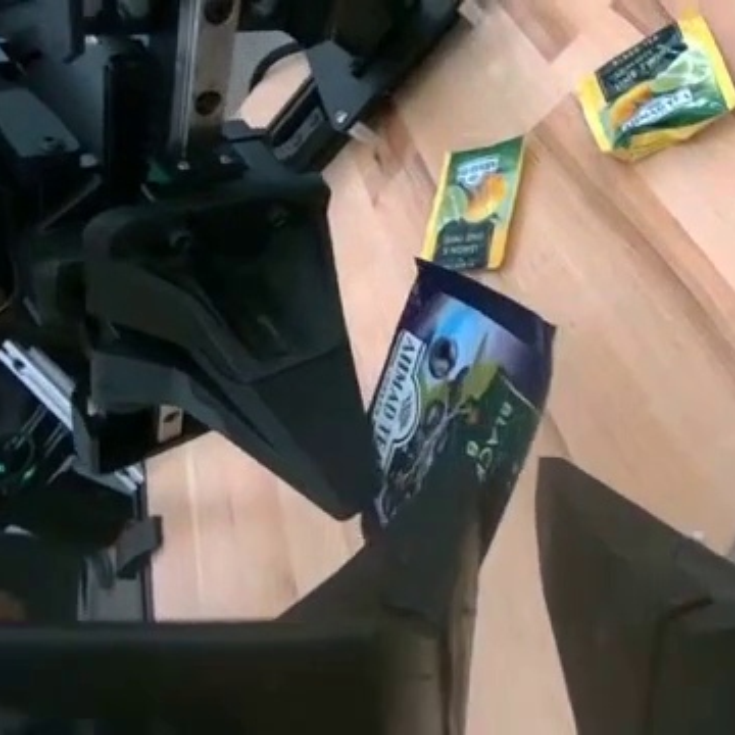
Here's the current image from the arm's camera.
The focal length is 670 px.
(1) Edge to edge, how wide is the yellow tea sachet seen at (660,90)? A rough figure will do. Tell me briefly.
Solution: 7 centimeters or so.
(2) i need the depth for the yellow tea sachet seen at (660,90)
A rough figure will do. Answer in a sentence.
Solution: The camera is 30 centimeters from the yellow tea sachet seen at (660,90).
